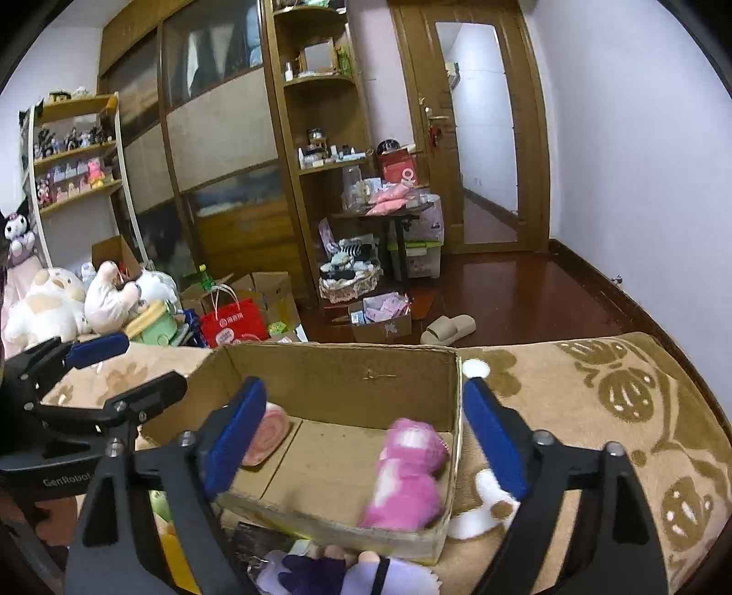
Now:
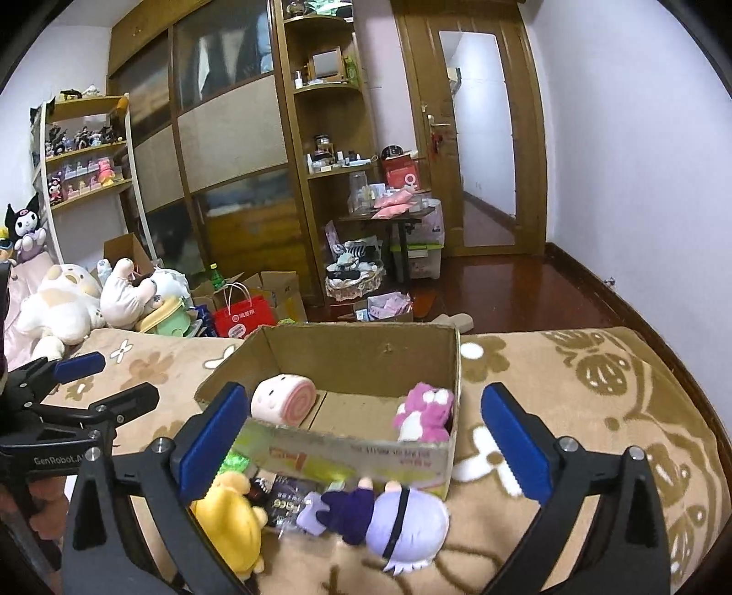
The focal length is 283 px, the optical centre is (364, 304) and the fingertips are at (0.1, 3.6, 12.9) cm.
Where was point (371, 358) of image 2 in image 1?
[353, 383]
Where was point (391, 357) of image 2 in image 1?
[377, 383]
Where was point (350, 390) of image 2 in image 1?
[329, 418]
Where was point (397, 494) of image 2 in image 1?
[373, 567]
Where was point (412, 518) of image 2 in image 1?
out of view
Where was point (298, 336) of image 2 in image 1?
[267, 356]
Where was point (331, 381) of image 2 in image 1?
[307, 407]
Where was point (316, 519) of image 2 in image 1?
[279, 581]
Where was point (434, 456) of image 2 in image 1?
[421, 544]
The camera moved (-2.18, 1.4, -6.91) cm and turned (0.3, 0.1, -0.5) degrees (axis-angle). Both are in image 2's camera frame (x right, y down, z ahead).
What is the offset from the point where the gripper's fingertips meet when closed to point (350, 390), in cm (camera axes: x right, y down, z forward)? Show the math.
In image 1: (329, 418)
Lens distortion: too large to triangulate
Depth ≈ 35.7 cm
Right of the camera ≈ -1.9 cm
Down from the camera ≈ 11.2 cm
From the fingertips = (right, down, depth) - fingertips = (-1.9, 11.2, 35.7) - (0.1, 3.6, 12.9) = (-2.0, 7.6, 22.8) cm
Is that point where the fingertips would close? no
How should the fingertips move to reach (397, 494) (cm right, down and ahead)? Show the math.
In image 1: (373, 567)
Lens distortion: too large to triangulate
Depth ≈ 18.5 cm
Right of the camera ≈ 2.6 cm
Down from the camera ≈ 14.9 cm
From the fingertips = (right, down, depth) - fingertips = (2.6, 14.9, 18.5) - (0.1, 3.6, 12.9) = (2.5, 11.3, 5.6) cm
Is that point where the fingertips would close? no
